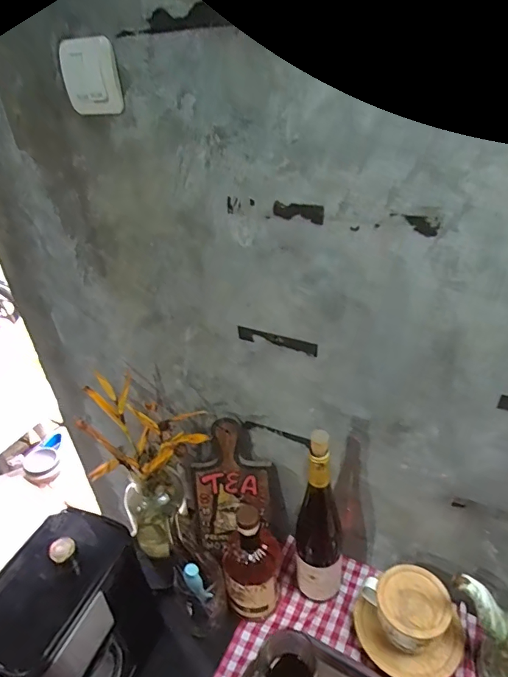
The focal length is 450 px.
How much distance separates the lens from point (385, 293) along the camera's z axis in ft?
1.687

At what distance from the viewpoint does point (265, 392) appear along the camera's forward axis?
0.689m

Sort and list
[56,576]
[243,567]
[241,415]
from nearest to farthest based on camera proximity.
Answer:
[56,576], [243,567], [241,415]

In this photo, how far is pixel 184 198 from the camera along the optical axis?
0.571 m

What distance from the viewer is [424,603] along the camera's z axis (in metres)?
0.628

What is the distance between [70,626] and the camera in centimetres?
50.1

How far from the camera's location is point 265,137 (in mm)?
483

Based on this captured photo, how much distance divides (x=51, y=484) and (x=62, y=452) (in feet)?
0.456

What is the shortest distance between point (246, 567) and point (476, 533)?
0.335 meters

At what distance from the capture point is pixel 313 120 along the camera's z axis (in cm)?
45.0

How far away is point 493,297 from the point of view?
459 mm

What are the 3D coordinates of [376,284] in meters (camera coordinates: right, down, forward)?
(0.141, -0.063, 0.513)

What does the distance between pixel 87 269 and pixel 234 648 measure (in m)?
0.635

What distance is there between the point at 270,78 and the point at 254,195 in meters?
0.120

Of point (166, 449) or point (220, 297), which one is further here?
point (166, 449)

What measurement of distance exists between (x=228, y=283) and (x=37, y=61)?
349mm

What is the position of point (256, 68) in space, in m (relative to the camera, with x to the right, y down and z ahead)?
(0.002, -0.270, 0.448)

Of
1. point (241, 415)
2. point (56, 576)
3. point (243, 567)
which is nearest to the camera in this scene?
point (56, 576)

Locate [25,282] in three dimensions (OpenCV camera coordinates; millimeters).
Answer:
(-428, -106, 839)

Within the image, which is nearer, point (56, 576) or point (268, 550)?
point (56, 576)

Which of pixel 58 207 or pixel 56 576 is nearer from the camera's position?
pixel 56 576

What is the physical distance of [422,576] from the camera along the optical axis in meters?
0.656

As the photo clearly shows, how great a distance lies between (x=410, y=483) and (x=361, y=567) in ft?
0.770
